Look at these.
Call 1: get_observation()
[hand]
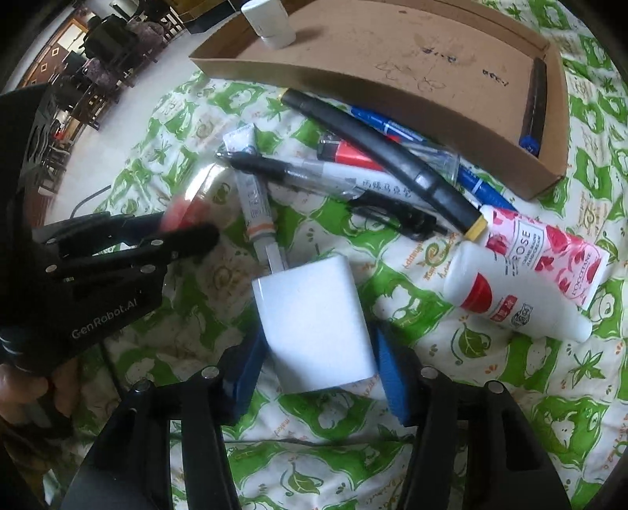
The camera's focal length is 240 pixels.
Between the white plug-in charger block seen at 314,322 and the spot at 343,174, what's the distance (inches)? 2.9 inches
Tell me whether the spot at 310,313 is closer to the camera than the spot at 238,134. yep
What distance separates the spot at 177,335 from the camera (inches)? 5.0 inches
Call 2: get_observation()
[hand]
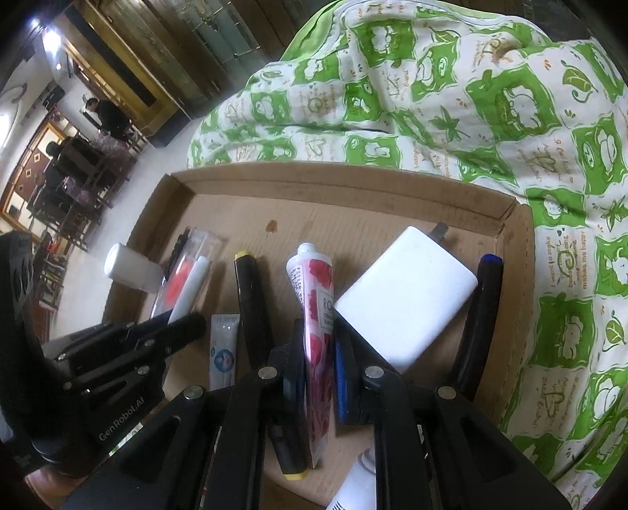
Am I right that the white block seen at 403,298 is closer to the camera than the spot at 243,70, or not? yep
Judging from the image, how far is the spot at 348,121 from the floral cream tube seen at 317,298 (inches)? 6.2 inches
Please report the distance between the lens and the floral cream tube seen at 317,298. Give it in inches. 3.9 inches
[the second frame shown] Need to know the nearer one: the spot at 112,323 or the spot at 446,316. the spot at 446,316
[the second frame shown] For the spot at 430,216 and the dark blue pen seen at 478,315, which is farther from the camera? the spot at 430,216
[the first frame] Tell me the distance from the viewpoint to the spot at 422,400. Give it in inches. 2.5 inches
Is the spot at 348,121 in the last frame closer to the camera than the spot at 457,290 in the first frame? nope
